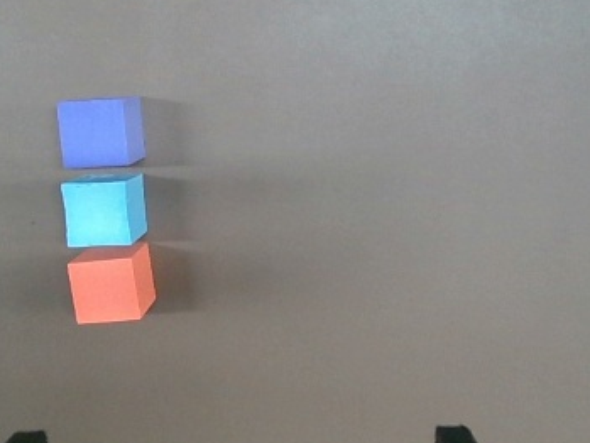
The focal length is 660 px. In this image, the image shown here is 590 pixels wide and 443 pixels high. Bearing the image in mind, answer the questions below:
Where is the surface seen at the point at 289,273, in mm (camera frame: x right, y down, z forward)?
(-5, 52, 663)

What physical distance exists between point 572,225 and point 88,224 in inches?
18.13

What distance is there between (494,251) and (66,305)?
44.0 cm

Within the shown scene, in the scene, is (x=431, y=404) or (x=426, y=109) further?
(x=431, y=404)

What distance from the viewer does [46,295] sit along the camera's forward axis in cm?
67.9

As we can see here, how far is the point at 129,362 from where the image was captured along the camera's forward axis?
69.2cm

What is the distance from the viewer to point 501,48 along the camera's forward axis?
1.986ft

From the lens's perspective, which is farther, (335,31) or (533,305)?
(533,305)

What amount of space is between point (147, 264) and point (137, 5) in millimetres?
250

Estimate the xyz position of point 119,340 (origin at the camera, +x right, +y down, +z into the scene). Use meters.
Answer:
(-0.185, 0.125, 0.687)

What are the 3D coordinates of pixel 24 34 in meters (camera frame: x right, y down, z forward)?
(-0.260, -0.180, 0.618)

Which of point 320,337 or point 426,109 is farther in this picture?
point 320,337

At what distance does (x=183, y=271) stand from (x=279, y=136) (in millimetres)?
170

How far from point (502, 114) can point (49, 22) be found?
1.445 feet

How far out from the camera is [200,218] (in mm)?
654

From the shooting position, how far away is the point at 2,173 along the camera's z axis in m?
0.651

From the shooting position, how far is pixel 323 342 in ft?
2.228

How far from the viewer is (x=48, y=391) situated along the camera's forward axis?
0.703m

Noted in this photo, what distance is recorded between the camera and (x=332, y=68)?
615 mm

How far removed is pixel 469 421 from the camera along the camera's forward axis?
2.273 ft

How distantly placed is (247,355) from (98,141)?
0.882ft
